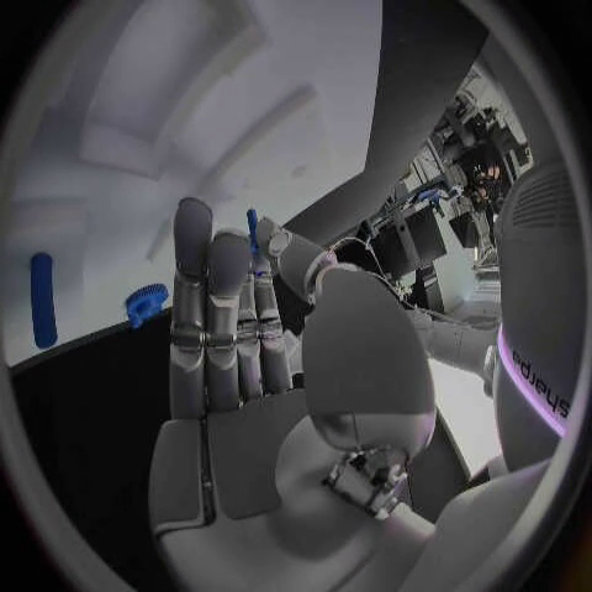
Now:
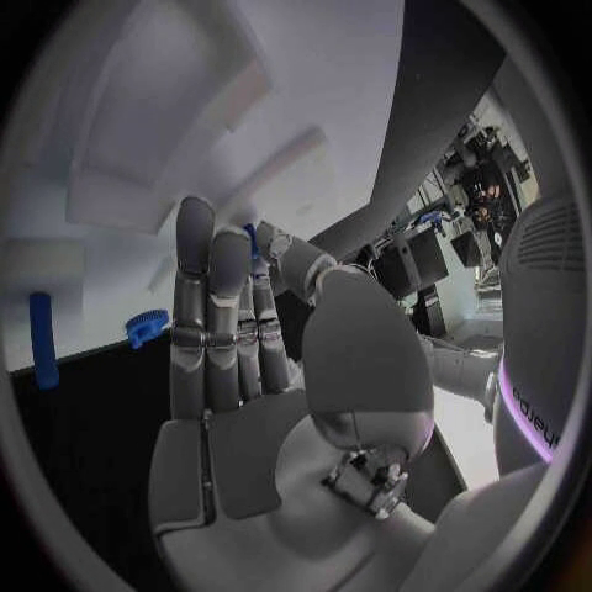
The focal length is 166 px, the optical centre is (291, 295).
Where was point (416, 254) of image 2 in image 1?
[414, 233]
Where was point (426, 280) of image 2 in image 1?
[424, 258]
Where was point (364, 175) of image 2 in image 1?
[357, 139]
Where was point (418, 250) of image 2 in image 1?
[416, 229]
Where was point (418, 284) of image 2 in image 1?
[417, 262]
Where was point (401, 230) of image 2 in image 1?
[399, 208]
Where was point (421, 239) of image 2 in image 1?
[419, 218]
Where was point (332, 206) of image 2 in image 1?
[326, 171]
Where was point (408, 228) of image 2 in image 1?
[406, 206]
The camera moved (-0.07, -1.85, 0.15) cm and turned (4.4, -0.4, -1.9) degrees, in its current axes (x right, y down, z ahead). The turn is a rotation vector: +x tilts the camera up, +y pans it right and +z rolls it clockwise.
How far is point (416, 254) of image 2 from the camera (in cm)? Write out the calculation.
In image 1: (414, 233)
Lens distortion: too large to triangulate
Estimated depth ≈ 92.9 cm
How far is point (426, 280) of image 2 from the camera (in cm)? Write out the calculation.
In image 1: (424, 258)
Lens distortion: too large to triangulate
Estimated depth ≈ 92.6 cm
